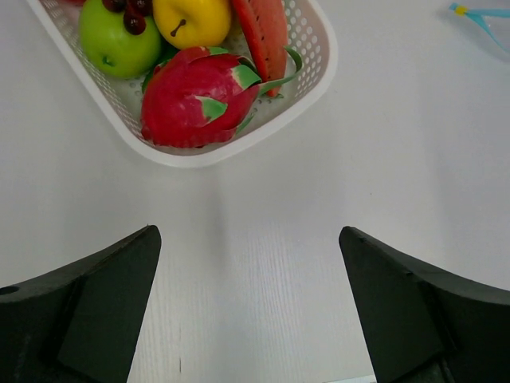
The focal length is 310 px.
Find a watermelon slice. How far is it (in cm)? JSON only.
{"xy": [263, 20], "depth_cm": 30.5}
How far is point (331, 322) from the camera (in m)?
0.36
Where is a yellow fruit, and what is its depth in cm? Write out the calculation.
Pixel: (188, 23)
Endpoints: (156, 24), (230, 24)
Span in the image = 230 − 156 = 74 px
True span ≈ 7.1 cm
Distance from the camera = focal length × true span / span in the image = 310 × 7.1 / 74 = 29.7 cm
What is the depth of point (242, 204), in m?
0.36
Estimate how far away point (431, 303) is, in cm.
7.5
